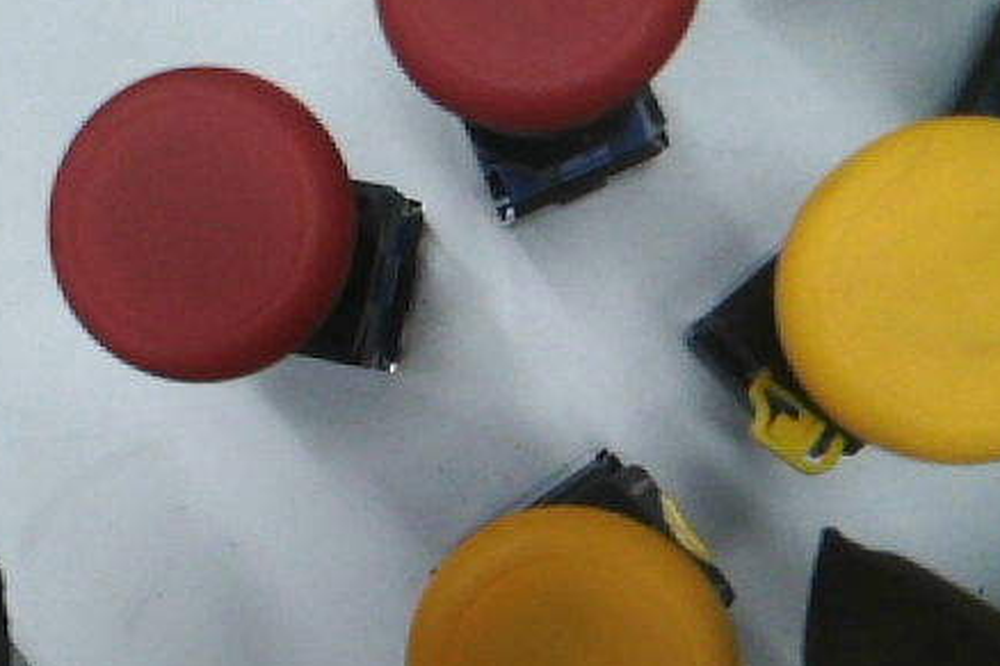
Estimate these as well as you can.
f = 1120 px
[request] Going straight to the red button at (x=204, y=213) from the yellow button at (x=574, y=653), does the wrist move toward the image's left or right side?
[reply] left
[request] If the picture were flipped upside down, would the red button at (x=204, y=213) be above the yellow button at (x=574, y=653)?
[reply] no
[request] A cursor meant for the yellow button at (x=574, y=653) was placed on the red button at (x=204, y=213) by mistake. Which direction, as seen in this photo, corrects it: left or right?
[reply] right
